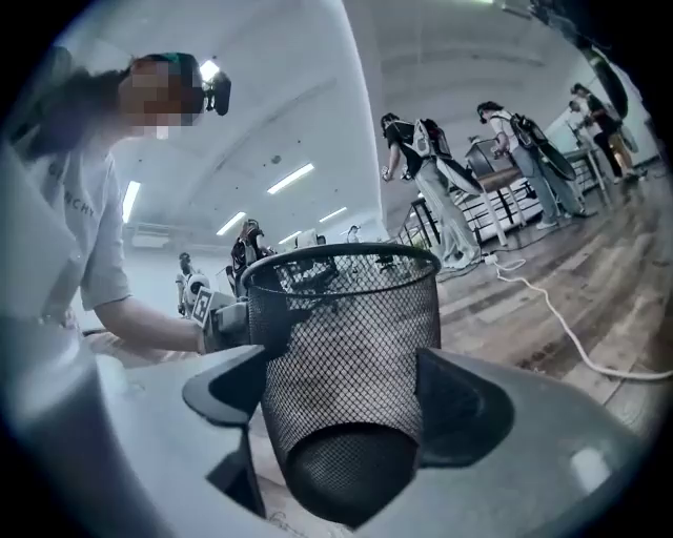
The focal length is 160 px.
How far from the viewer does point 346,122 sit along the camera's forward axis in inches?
114.66

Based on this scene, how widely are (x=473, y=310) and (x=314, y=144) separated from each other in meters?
4.53

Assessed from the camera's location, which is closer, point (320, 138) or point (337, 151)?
point (320, 138)

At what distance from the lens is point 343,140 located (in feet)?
11.45

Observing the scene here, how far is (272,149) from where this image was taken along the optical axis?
10.083 ft

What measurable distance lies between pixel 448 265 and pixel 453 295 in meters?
0.92

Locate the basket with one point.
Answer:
(353, 346)

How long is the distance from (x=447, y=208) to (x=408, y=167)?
1.873ft

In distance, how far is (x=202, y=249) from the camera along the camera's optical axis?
168.20 inches

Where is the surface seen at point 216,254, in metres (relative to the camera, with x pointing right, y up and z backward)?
(-4.346, 0.528, -4.830)

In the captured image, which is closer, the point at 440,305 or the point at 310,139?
the point at 440,305

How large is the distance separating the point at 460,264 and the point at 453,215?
44.4cm

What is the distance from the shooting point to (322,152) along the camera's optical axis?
3749 mm

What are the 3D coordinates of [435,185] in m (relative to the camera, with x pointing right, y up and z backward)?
(0.868, 0.750, -1.186)

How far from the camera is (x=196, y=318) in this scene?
219mm

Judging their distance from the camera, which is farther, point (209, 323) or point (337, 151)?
point (337, 151)

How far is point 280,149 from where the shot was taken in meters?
3.16

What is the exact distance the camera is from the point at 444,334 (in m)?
0.46
